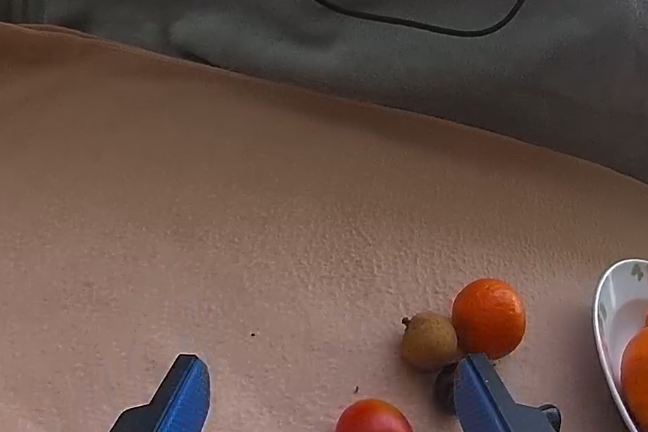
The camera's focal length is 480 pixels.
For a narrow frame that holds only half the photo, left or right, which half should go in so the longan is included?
Right
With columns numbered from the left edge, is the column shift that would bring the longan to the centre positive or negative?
Negative
